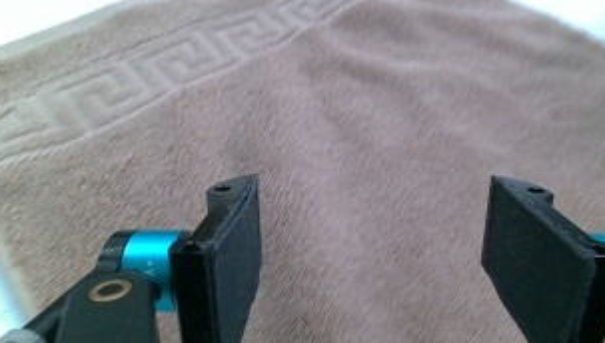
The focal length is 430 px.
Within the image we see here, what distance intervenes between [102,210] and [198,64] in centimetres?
10.5

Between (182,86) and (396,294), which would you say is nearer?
(396,294)

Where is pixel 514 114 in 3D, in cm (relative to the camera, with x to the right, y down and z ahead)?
(11.8, -3.2, 23.6)

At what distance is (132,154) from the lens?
0.677 ft

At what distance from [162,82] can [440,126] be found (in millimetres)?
151

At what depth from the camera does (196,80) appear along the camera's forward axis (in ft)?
0.80

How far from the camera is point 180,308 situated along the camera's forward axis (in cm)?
7.3

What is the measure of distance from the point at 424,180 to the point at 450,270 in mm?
48

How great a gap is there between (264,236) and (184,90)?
102mm

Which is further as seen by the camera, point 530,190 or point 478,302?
point 478,302

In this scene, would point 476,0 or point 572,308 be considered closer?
point 572,308

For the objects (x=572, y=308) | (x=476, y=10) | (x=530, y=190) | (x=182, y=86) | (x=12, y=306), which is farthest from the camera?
(x=476, y=10)

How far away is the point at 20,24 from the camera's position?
27.2 cm

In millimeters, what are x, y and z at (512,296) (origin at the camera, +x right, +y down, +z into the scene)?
(44, 26, 87)

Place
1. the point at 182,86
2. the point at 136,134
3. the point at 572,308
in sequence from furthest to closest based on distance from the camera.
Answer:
the point at 182,86, the point at 136,134, the point at 572,308

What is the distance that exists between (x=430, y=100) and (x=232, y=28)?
0.13m

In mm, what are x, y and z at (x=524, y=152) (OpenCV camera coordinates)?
(114, -10, 216)

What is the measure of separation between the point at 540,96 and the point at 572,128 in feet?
0.09

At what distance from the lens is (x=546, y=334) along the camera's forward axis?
2.91 inches

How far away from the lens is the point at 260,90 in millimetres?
239

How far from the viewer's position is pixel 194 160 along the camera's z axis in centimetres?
20.5

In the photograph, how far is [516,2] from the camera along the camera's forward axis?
12.26 inches

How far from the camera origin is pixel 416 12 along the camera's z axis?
0.30 meters
